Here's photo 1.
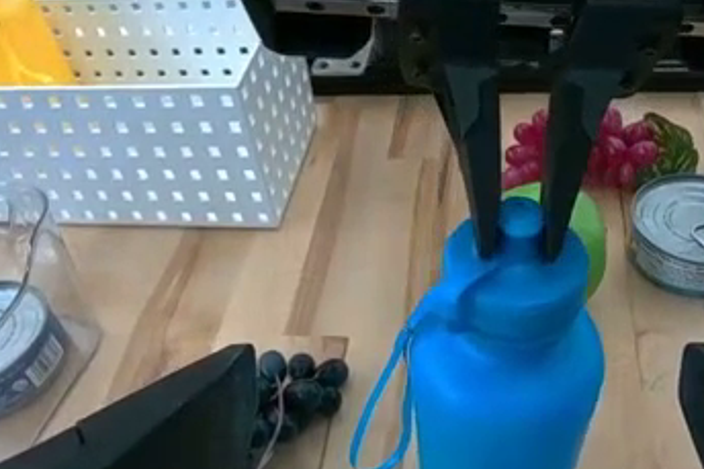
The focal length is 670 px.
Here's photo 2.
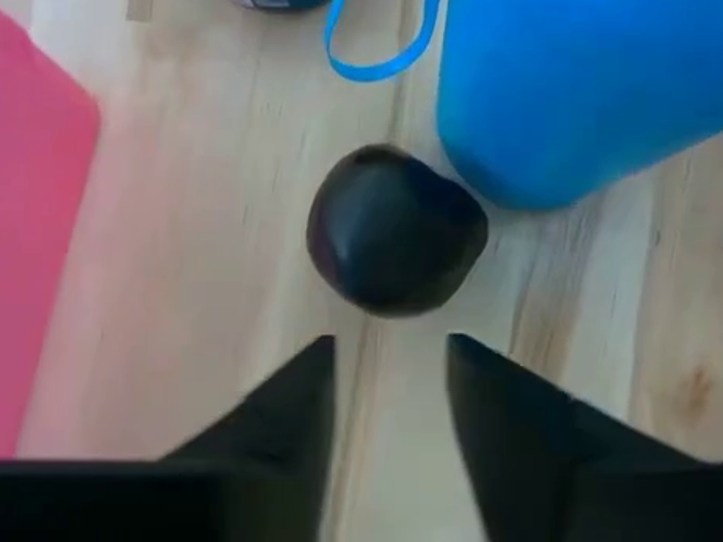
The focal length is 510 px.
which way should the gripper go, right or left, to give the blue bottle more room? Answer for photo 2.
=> left
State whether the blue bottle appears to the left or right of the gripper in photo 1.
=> right
